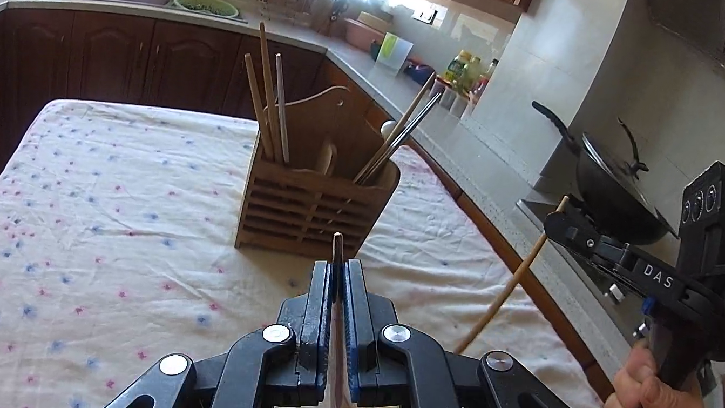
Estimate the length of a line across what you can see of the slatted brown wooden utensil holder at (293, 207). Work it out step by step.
Physical size ≈ 19.1 cm
Edges: (308, 256), (340, 87)
Size in pixels = √((340 - 308)² + (256 - 87)²) = 172 px
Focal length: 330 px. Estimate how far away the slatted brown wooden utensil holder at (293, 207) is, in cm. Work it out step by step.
Depth = focal length × physical size / size in pixels = 330 × 19.1 / 172 = 36.6 cm
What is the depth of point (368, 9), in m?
1.802
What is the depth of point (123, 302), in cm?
24.1
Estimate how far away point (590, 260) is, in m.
0.167
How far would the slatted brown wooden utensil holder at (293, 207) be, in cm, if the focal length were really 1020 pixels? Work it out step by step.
Depth = focal length × physical size / size in pixels = 1020 × 19.1 / 172 = 113.3 cm
